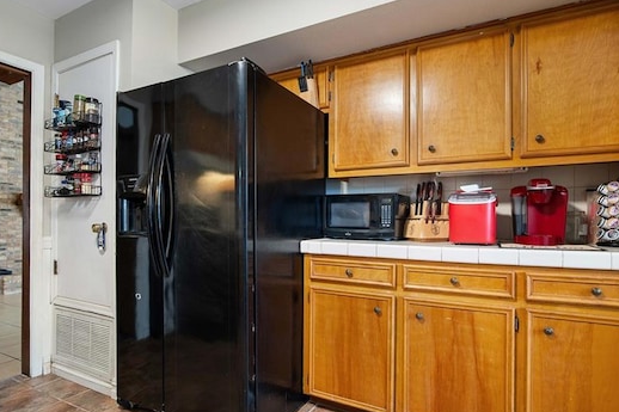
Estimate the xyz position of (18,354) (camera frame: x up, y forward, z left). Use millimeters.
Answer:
(-1251, 2873, 2439)

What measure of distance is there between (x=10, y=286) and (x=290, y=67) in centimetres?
596

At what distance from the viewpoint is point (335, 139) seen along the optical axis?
2.30 m

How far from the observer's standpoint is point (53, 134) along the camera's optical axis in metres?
2.56

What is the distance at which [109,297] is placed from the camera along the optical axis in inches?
86.7

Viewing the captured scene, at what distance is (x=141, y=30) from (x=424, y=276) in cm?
233

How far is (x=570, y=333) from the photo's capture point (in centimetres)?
136

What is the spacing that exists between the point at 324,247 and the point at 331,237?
24 cm

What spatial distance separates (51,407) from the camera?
80.2 inches

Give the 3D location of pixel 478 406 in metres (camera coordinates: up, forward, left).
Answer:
(-0.96, 1.51, -0.81)

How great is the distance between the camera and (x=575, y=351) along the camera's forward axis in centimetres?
135

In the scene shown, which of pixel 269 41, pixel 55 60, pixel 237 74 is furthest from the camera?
pixel 55 60

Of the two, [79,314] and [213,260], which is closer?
[213,260]

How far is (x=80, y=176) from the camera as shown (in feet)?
7.58

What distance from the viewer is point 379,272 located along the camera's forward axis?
1.79 metres

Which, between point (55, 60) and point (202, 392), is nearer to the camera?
point (202, 392)

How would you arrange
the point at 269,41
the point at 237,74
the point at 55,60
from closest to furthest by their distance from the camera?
the point at 237,74 → the point at 269,41 → the point at 55,60

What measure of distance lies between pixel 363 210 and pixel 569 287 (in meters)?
1.10

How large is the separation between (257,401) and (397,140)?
1672 mm

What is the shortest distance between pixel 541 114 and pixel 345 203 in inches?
46.5

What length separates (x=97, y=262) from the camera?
7.45ft

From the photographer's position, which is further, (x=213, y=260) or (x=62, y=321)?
(x=62, y=321)

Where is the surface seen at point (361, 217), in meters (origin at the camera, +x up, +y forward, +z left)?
(-0.08, 2.09, -0.34)
